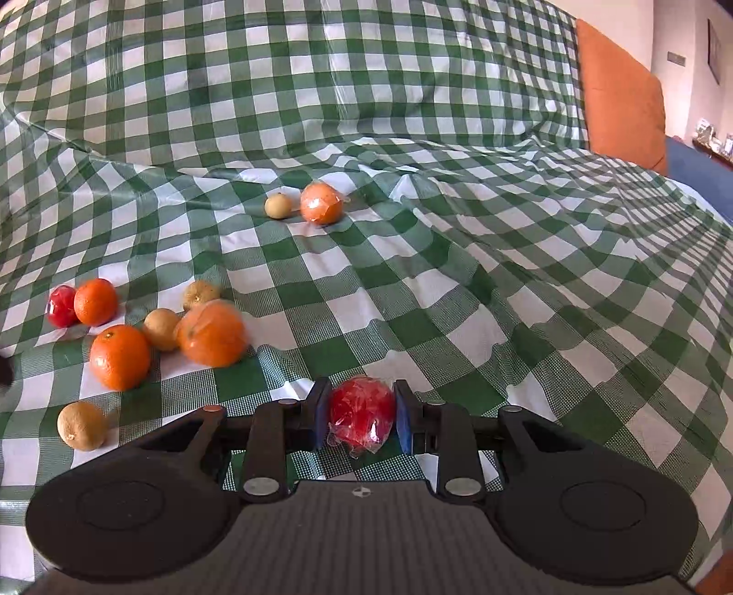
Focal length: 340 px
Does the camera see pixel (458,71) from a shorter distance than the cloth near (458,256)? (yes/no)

no

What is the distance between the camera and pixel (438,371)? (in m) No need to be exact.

~0.18 metres

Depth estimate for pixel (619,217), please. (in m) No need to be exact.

~0.35 metres

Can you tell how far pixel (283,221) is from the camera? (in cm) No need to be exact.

~30 centimetres

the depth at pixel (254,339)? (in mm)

~188 millimetres

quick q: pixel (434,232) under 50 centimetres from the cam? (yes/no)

yes

